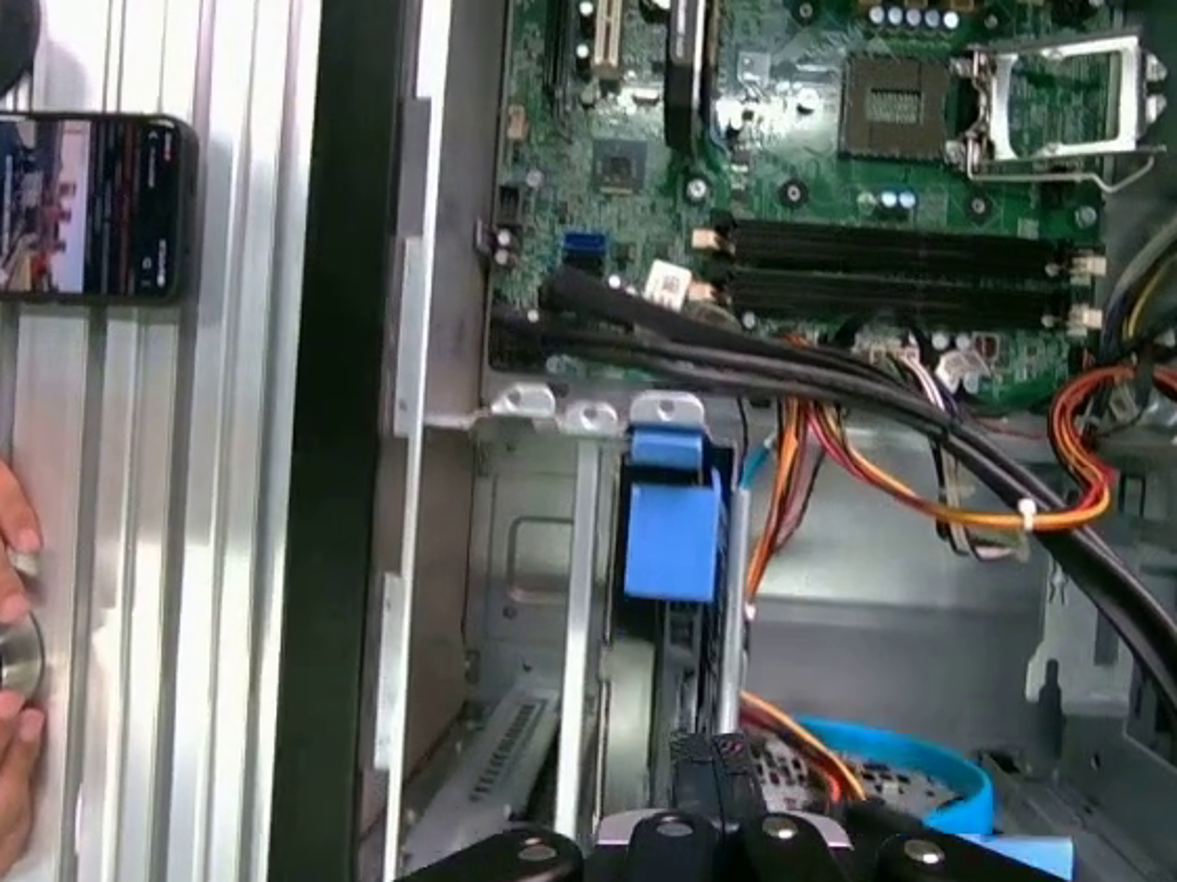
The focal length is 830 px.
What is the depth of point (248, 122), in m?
0.36
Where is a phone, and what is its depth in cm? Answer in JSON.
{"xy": [86, 208], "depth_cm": 34.5}
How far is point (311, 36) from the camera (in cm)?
35.5
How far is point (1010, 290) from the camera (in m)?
0.33
